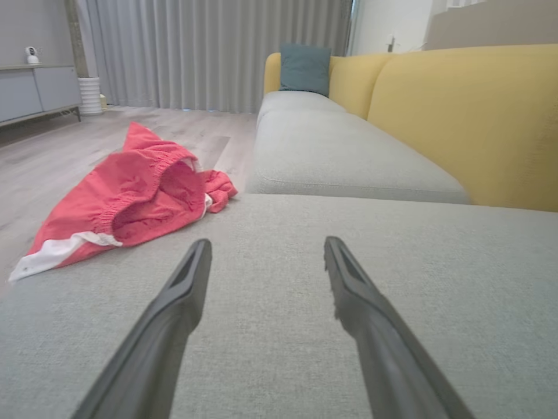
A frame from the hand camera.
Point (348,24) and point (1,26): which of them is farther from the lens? Point (348,24)
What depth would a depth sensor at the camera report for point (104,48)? 10.8 ft
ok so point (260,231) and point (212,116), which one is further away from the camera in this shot Point (212,116)
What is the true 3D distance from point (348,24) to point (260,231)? 12.3 ft
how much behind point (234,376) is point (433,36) 4.7 ft
